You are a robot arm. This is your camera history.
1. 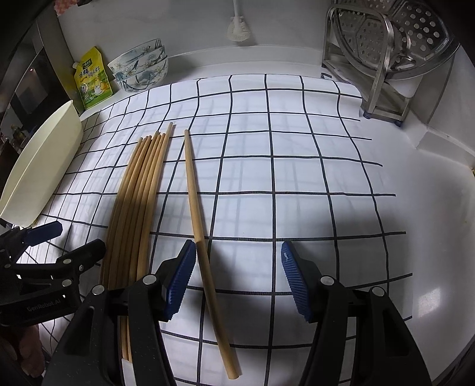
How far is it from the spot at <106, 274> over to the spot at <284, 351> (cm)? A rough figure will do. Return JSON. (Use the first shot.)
{"answer_cm": 15}

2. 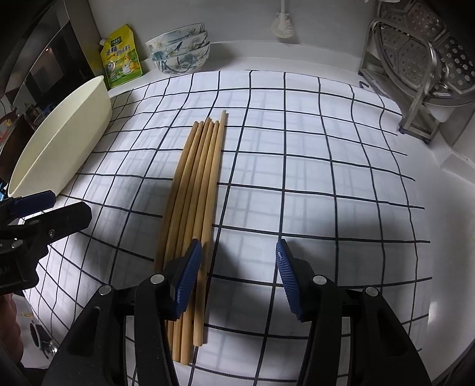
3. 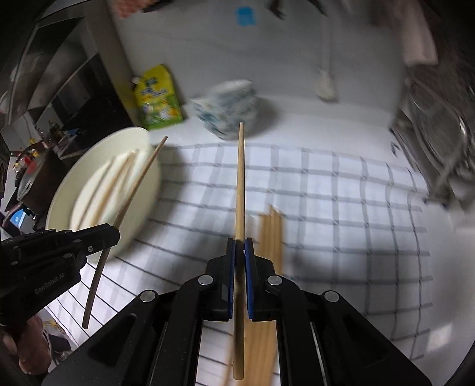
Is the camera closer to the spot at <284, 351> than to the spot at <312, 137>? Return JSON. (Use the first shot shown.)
{"answer": true}

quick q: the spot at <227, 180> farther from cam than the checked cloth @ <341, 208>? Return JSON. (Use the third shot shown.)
{"answer": true}

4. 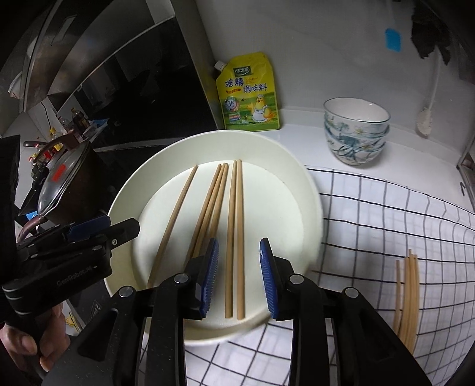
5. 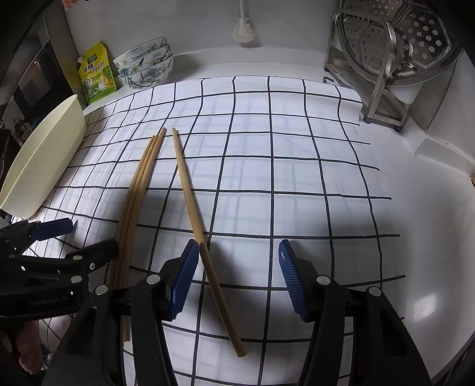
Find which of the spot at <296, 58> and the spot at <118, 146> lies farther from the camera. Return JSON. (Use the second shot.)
{"answer": "spot at <296, 58>"}

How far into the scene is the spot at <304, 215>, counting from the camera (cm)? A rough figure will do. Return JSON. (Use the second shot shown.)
{"answer_cm": 14}

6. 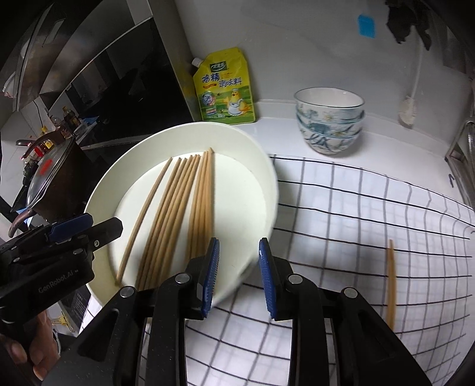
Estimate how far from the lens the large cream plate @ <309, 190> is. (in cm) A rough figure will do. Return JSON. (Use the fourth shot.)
{"answer_cm": 19}

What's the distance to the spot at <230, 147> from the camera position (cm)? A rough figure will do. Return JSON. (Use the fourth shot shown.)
{"answer_cm": 29}

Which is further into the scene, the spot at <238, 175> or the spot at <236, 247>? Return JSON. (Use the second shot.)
{"answer": "spot at <238, 175>"}

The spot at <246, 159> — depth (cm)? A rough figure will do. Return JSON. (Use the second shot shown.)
{"answer_cm": 17}

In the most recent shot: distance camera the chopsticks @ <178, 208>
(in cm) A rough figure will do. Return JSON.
{"answer_cm": 25}

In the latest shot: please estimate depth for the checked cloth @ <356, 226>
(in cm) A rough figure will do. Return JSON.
{"answer_cm": 21}

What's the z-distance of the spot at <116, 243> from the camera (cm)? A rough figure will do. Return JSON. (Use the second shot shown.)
{"answer_cm": 14}

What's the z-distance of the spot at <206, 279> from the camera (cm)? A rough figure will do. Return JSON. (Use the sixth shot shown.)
{"answer_cm": 8}

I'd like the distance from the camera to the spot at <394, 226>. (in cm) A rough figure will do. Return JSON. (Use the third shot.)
{"answer_cm": 19}

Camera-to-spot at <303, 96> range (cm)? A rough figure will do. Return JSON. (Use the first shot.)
{"answer_cm": 19}

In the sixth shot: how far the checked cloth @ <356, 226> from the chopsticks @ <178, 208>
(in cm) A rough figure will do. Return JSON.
{"answer_cm": 25}

